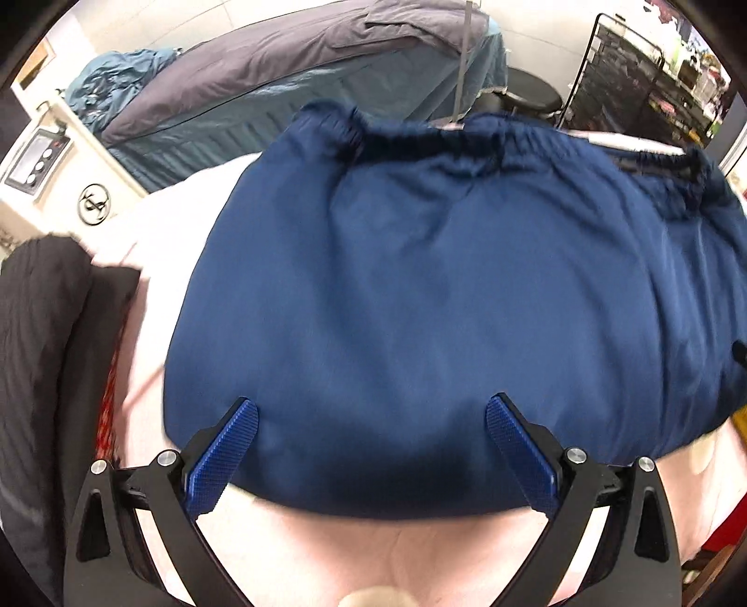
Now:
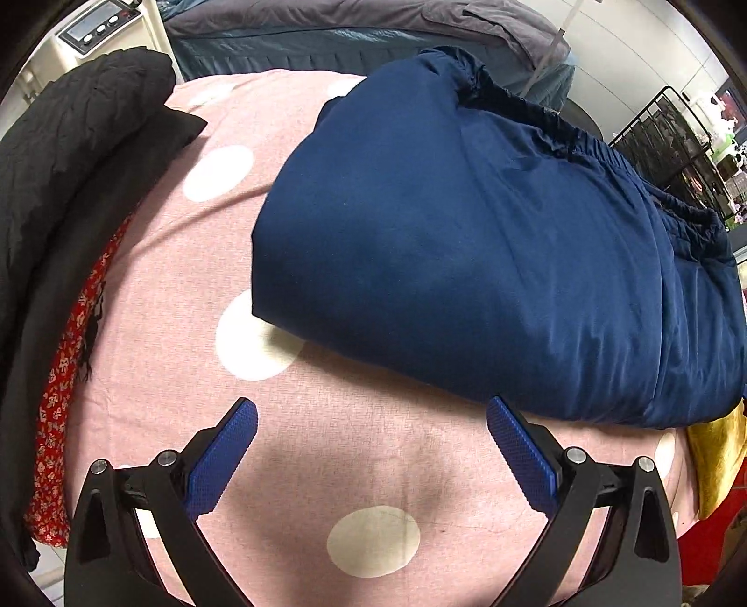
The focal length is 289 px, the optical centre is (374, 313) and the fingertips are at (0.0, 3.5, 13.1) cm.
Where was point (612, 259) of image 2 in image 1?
[572, 301]
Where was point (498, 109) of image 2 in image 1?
[391, 154]
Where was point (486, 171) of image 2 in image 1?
[372, 264]
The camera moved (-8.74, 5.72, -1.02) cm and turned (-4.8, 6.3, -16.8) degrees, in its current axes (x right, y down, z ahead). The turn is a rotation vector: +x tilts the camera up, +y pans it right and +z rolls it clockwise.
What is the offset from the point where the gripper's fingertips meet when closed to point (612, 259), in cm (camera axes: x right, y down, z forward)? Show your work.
Match in image 1: (572, 301)
Lens distortion: too large to triangulate
Estimated depth ≈ 18.1 cm
Right of the camera ≈ 20.5 cm
Down from the camera ≈ -4.6 cm
From the fingertips = (right, down, depth) − fingertips = (20.5, -4.6, 18.1) − (0.0, 3.5, 13.1) = (20.5, -8.1, 5.0) cm
Between the fingers? no
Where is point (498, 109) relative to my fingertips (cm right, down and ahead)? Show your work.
Match in image 1: (391, 154)
Lens distortion: too large to triangulate
Estimated depth ≈ 20.2 cm
Right of the camera ≈ 11.7 cm
Down from the camera ≈ -19.2 cm
From the fingertips = (right, down, depth) − fingertips = (11.7, -19.2, 20.2) − (0.0, 3.5, 13.1) = (11.7, -22.7, 7.1) cm
Between the fingers? no
